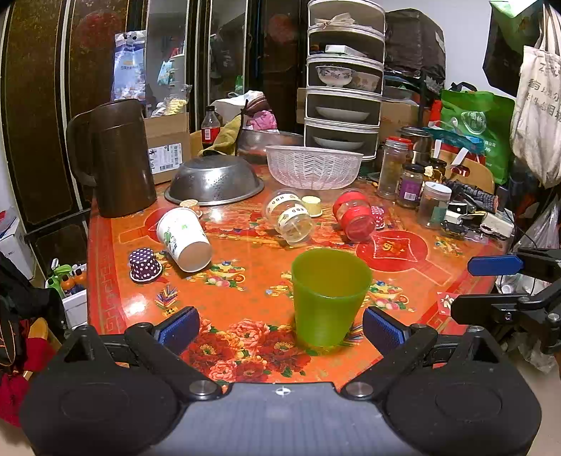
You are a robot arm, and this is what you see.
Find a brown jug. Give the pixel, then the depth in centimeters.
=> <117, 160>, 48.9 cm
